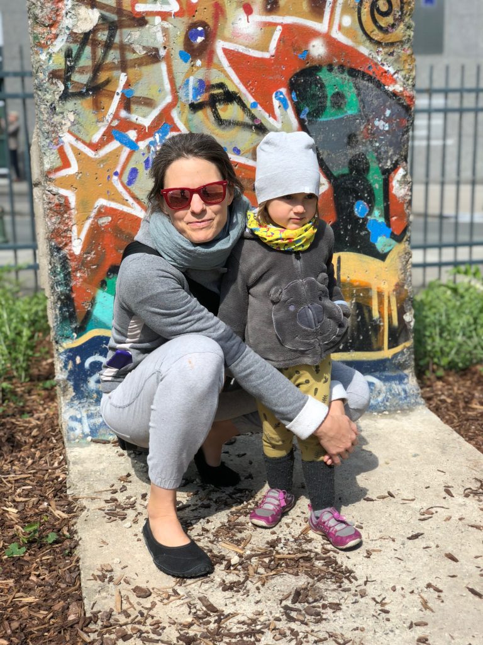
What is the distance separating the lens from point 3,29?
16.3 meters

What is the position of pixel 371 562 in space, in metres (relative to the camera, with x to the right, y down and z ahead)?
(0.45, 0.83, 2.51)

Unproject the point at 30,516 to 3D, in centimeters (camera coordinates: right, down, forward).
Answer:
(-86, 79, 295)

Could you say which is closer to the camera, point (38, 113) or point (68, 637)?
point (68, 637)

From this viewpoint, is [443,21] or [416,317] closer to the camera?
[416,317]

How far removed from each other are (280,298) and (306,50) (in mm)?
1435

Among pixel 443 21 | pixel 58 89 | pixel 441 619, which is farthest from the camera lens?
pixel 443 21

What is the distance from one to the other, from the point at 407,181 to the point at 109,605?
96.0 inches

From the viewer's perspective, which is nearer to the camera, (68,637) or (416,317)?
(68,637)

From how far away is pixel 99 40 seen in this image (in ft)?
10.4

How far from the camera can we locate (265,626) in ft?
7.27

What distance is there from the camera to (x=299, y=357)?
8.56 ft

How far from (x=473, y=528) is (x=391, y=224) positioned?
1579mm

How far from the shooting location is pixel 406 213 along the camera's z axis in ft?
12.0

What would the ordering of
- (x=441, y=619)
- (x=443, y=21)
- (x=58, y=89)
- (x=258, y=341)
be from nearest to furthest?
1. (x=441, y=619)
2. (x=258, y=341)
3. (x=58, y=89)
4. (x=443, y=21)

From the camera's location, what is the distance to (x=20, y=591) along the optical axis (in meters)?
2.50

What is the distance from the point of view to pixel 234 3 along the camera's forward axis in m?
3.26

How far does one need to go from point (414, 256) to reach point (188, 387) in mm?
7533

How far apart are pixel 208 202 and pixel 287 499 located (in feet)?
3.84

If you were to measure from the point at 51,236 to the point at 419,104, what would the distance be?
47.0 feet

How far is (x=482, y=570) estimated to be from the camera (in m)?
2.46

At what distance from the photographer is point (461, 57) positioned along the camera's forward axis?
17109 millimetres

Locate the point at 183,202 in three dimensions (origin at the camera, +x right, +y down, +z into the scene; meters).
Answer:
(-0.20, -0.42, 2.51)
